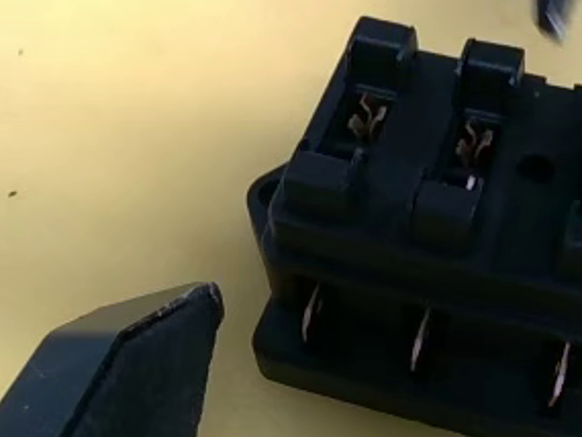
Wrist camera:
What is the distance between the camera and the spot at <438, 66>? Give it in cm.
11.0 centimetres
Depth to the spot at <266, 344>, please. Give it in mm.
108 millimetres
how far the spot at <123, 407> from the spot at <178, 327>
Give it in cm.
2.0 centimetres
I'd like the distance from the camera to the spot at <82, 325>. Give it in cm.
8.3 centimetres
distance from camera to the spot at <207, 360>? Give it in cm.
10.3 centimetres
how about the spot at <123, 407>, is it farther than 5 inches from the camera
No
